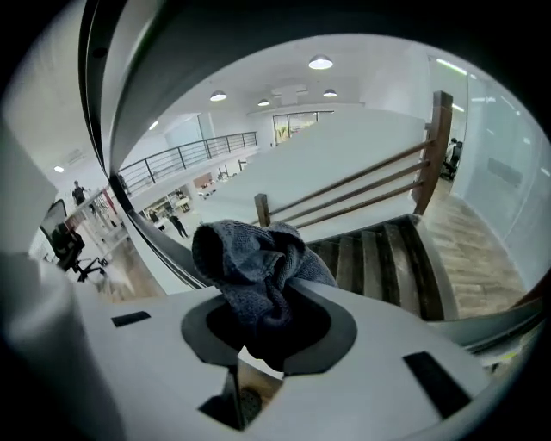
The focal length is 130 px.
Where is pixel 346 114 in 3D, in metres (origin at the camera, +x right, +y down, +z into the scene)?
(0.671, -0.974, 0.933)

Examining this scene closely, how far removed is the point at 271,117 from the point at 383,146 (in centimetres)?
721.5

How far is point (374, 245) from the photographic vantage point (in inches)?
45.22

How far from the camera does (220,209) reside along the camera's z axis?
272.0 cm

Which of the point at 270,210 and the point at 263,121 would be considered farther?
the point at 263,121

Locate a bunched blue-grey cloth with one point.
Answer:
[256,263]

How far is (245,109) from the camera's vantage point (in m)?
5.705

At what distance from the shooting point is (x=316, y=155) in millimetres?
1292

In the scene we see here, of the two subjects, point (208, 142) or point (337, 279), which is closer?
point (337, 279)

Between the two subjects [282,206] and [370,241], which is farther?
[282,206]

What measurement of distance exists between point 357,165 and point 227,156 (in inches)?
236.14

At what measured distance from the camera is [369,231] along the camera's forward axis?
1.324 meters

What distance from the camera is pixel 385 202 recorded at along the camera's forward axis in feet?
3.769

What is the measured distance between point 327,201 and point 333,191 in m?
0.154

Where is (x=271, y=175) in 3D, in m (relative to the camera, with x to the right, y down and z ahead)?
(-0.043, -0.574, 1.690)

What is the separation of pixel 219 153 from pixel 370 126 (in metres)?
6.215

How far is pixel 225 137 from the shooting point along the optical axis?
17.677ft

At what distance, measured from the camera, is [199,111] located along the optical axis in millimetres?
3999
